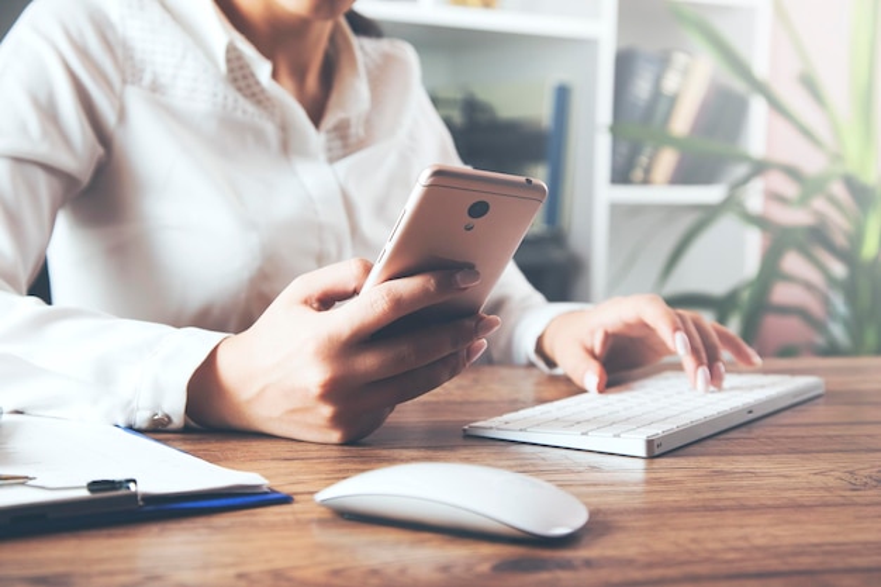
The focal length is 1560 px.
<question>Of the spot at <286, 230> and the smartphone at <459, 231>, which is a longer way from the camera? Answer in a sentence.</question>
<answer>Checking the spot at <286, 230> against the smartphone at <459, 231>, the farther from the camera turns out to be the spot at <286, 230>.</answer>
<question>Say the depth of the spot at <197, 97>. Tell me briefly.</question>
<answer>The spot at <197, 97> is at a depth of 112.2 centimetres.</answer>
<question>How far back from the lens is the white keyboard at <649, 414>? Answer in a sentence.</question>
<answer>From where the picture was taken, the white keyboard at <649, 414> is about 91.7 centimetres away.</answer>
<question>Would you say the white computer mouse at <459, 499> is behind the spot at <382, 285>, depth-wise, from the camera's view?</question>
<answer>no</answer>
<question>How far into the scene is the spot at <335, 373>, counting from the camera? Answer in a sentence.</question>
<answer>Along the camera's viewing axis, the spot at <335, 373> is 83.6 centimetres out.</answer>
<question>Determine the distance from the smartphone at <459, 231> to the white computer mouse at <459, 499>. Answer in a sentence.</question>
<answer>In the real scene, the smartphone at <459, 231> and the white computer mouse at <459, 499> are separated by 18.3 centimetres, point to point.</answer>
